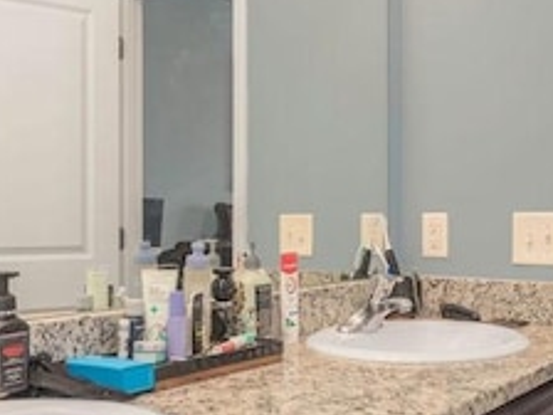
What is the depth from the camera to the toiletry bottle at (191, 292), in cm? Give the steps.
Opposite edges: (199, 240), (188, 356)
Real span across the line of sight ≈ 21.7 cm
Span in pixels = √((199 − 188)² + (356 − 240)²) = 117 px
Focal length ≈ 730 px
Depth = focal length × real span ÷ span in pixels = 730 × 21.7 ÷ 117 = 135.4 cm
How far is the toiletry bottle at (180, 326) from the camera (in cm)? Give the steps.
Opposite edges: (179, 290), (178, 361)
Real span across the line of sight ≈ 12.3 cm
Span in pixels = √((179 − 178)² + (361 − 290)²) = 71 px
Depth = focal length × real span ÷ span in pixels = 730 × 12.3 ÷ 71 = 126.5 cm
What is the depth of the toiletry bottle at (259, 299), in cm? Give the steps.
Opposite edges: (251, 249), (255, 338)
Real span across the line of sight ≈ 17.8 cm
Span in pixels = √((255 − 251)² + (338 − 249)²) = 89 px
Depth = focal length × real span ÷ span in pixels = 730 × 17.8 ÷ 89 = 146.0 cm
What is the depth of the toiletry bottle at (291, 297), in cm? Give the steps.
Opposite edges: (289, 251), (291, 345)
Real span across the line of sight ≈ 19.2 cm
Span in pixels = √((291 − 289)² + (345 − 251)²) = 94 px
Depth = focal length × real span ÷ span in pixels = 730 × 19.2 ÷ 94 = 149.1 cm
